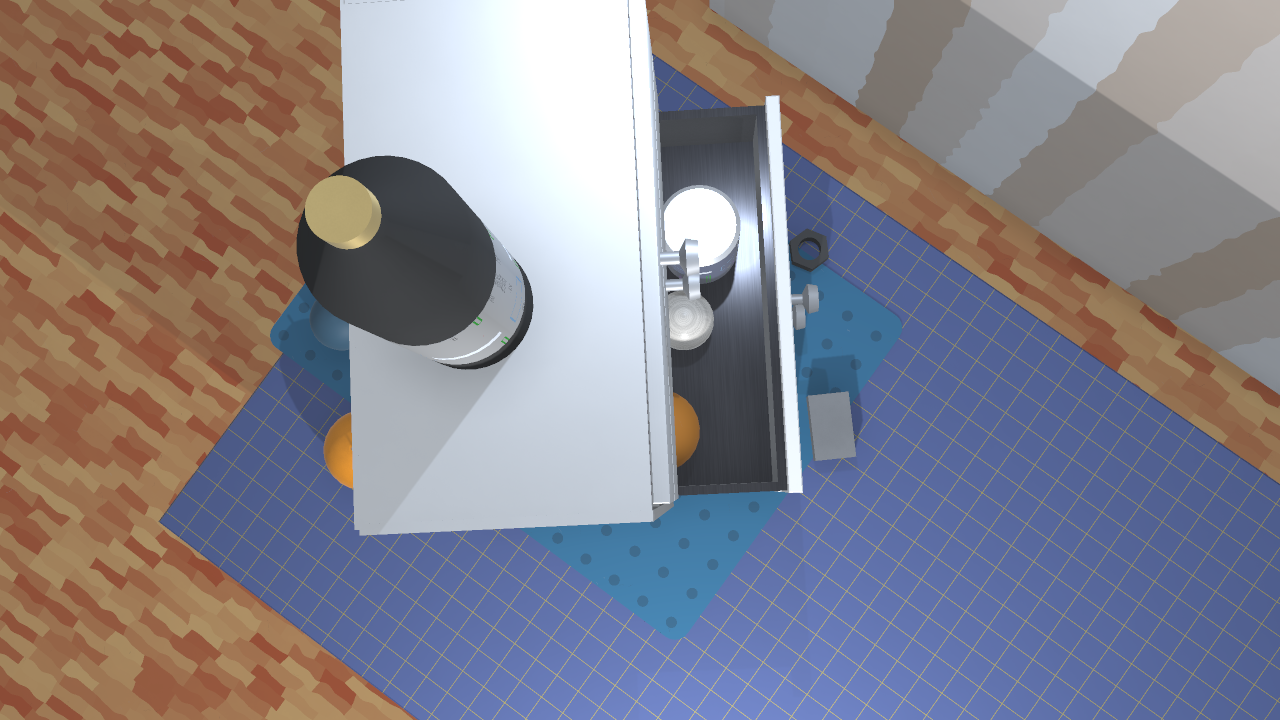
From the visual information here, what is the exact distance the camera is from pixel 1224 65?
1335 millimetres

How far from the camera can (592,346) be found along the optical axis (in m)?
0.868

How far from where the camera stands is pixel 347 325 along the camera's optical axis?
4.427ft

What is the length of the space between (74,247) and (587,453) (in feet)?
5.543

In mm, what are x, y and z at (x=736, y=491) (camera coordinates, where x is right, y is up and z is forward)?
(85, -116, 1142)

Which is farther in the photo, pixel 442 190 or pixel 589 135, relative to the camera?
pixel 589 135

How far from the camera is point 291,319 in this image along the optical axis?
1.416m

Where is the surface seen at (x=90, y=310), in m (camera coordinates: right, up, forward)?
(-0.947, 0.085, 2.227)

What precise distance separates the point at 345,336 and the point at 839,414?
0.523m

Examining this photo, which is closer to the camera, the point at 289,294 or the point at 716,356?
the point at 716,356

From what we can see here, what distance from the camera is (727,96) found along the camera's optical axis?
2.203 m

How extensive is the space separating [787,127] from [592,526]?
104.0 centimetres

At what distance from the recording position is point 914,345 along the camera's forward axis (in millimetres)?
1379

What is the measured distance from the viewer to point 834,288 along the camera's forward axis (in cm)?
138.8

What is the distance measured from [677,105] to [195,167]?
3.798ft

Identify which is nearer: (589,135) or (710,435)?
(589,135)

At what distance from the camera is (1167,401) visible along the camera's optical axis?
2.117 m
